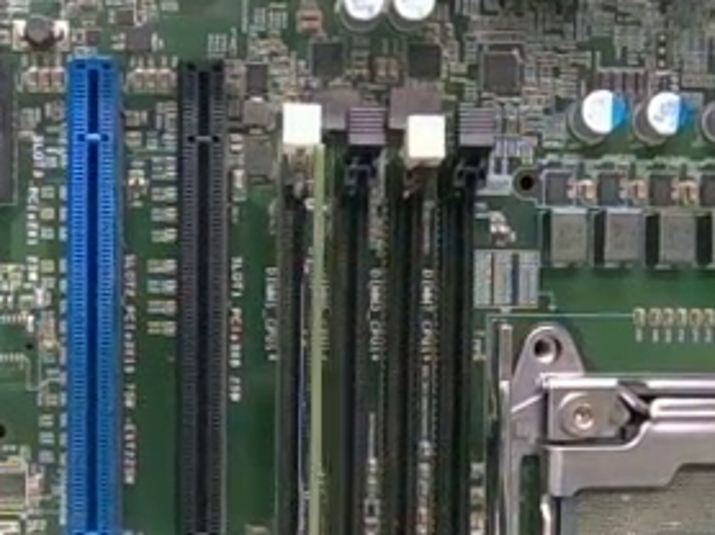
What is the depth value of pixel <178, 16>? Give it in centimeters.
about 20.0 cm
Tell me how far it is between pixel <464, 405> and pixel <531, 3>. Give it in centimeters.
about 8.0 cm
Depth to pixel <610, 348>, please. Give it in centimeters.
about 20.5 cm
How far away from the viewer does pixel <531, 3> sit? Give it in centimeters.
about 20.7 cm
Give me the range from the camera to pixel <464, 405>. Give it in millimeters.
about 200 mm
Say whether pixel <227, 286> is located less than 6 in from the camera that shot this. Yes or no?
no
